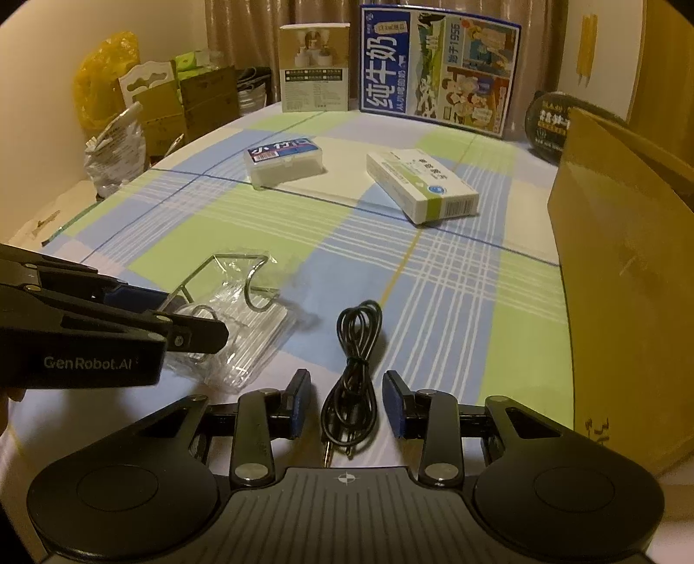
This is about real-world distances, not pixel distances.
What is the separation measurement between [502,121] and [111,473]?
0.619 meters

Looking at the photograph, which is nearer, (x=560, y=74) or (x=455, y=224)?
(x=455, y=224)

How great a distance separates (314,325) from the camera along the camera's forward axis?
0.662ft

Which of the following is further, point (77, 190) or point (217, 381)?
point (77, 190)

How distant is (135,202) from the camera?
12.98 inches

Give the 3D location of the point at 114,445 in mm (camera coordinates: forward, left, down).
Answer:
(54, 52, 33)

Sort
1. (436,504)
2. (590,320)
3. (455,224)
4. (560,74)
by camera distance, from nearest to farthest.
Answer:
(436,504)
(590,320)
(455,224)
(560,74)

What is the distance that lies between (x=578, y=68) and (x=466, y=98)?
2.162ft

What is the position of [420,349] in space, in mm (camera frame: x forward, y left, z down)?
(189, -45, 29)

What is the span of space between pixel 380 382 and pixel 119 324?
0.129 m

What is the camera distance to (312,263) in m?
0.245

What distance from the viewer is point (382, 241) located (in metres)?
0.265

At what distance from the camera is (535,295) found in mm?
221

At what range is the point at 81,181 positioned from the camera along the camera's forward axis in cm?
111.2

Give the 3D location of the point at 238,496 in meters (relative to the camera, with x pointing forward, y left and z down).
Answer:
(0.049, 0.020, 0.036)

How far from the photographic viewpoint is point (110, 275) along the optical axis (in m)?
0.233

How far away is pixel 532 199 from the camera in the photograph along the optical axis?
1.076 feet

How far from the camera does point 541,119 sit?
397 millimetres

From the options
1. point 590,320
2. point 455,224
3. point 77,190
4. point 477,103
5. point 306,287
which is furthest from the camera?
point 77,190

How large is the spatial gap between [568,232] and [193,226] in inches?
13.71

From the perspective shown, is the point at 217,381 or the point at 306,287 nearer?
the point at 217,381

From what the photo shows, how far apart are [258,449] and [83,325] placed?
0.231 ft

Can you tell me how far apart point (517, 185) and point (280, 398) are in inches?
15.37
